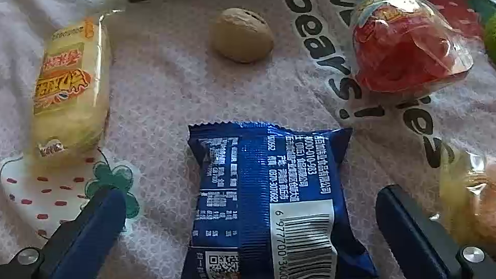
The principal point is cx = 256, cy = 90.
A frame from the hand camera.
Tell me the x, y and z of the blue snack packet as seen from the camera, in millimeters, with x right, y down, z forward. (6, 47, 98)
Can you work out the 3D position of the small brown nut relative to the camera? Please use x right, y down, z forward and give the numbers in millimeters. (-7, -33, 165)
Assuming the axes x right, y down, z forward, what is the location of the yellow snack bar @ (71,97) in millimeters relative to the camera? (-84, 0, 129)
